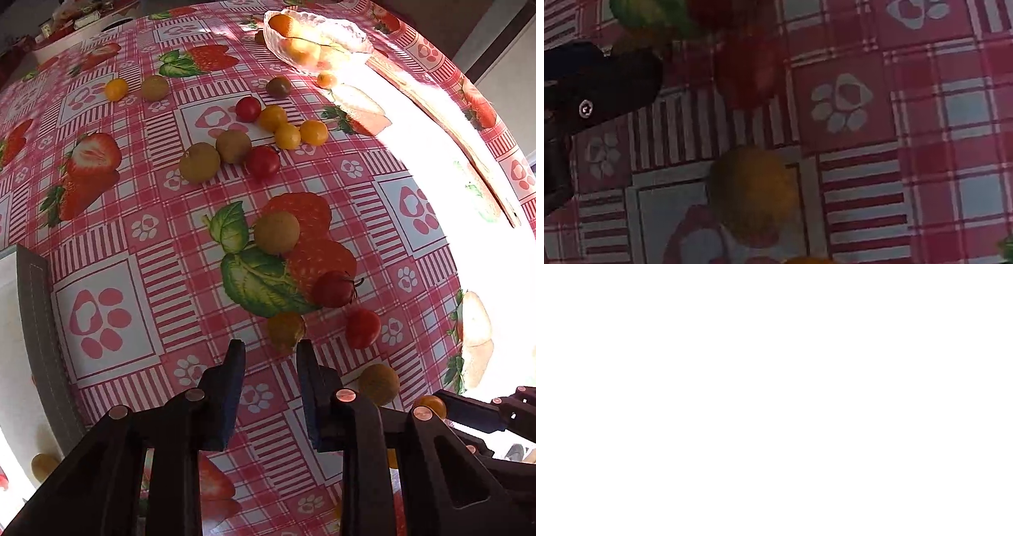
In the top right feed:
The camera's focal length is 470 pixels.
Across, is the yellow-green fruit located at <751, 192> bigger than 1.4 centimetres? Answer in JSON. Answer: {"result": true}
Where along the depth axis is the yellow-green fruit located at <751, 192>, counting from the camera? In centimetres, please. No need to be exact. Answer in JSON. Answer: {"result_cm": 13}
